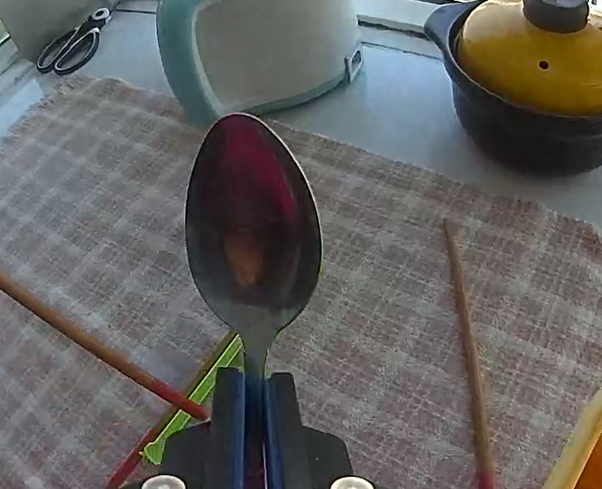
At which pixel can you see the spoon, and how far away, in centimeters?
(253, 230), 12.2 centimeters

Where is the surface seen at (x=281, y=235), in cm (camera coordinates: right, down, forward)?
(-0.4, -0.2, 12.2)

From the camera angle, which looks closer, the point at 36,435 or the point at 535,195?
the point at 36,435

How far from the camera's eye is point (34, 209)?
0.45m

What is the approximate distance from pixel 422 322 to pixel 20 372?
0.940ft

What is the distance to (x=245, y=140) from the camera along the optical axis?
0.394 ft

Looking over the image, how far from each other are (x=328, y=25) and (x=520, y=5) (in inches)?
6.30

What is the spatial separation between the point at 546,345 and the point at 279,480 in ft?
0.88

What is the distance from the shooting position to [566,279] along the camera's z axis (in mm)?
327

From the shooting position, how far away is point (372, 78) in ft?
1.59

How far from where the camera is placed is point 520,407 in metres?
0.28

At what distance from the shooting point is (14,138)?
53.2 cm

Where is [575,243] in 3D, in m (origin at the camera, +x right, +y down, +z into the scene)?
(0.192, -0.001, 0.342)

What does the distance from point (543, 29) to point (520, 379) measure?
0.23m

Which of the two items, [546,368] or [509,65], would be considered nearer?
[546,368]

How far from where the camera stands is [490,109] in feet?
1.14

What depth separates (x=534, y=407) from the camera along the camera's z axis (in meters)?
0.28

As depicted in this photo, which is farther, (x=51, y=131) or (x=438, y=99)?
(x=51, y=131)
